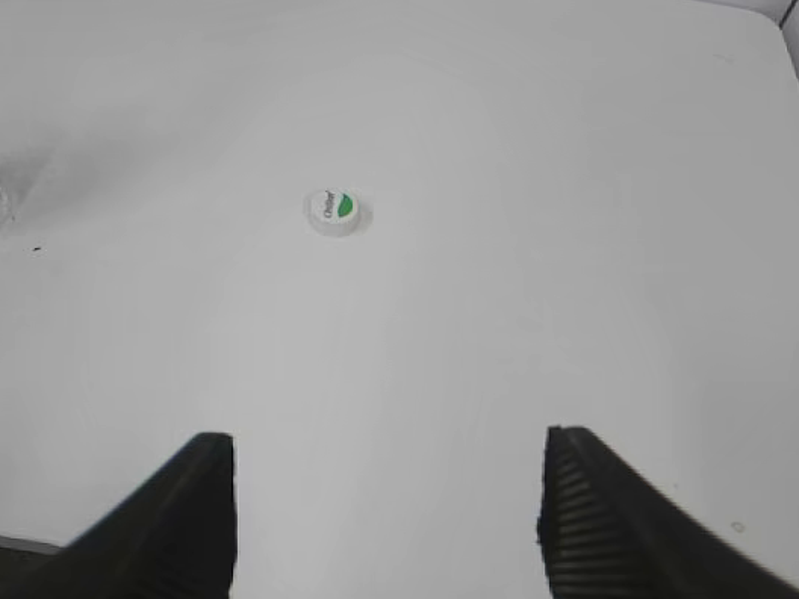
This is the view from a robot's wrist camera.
Relative to the end effector, the white cap falls on the left.
Along where the gripper points, the separation between its tips and the white cap is 34 centimetres.
